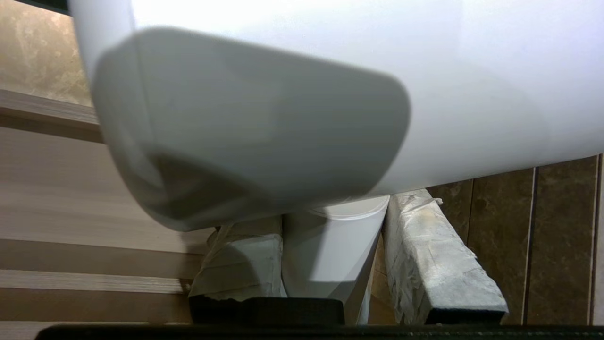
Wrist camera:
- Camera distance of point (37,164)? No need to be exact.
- ~40 cm
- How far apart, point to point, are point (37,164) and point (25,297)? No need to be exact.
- ~18 cm
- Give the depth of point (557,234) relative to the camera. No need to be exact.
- ~30 cm
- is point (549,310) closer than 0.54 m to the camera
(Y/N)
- Y
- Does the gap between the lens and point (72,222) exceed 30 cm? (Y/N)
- Y
